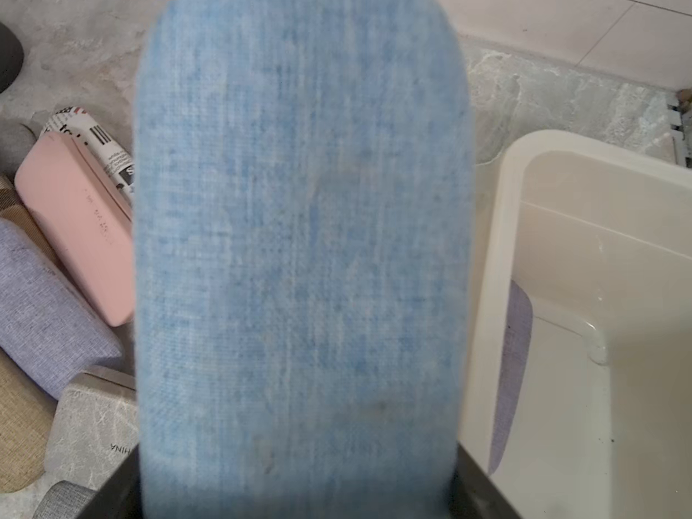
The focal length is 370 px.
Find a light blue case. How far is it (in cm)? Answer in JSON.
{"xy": [301, 230], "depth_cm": 6.1}
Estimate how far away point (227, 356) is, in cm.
6.3
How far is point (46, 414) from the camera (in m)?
0.284
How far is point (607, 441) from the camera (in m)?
0.323
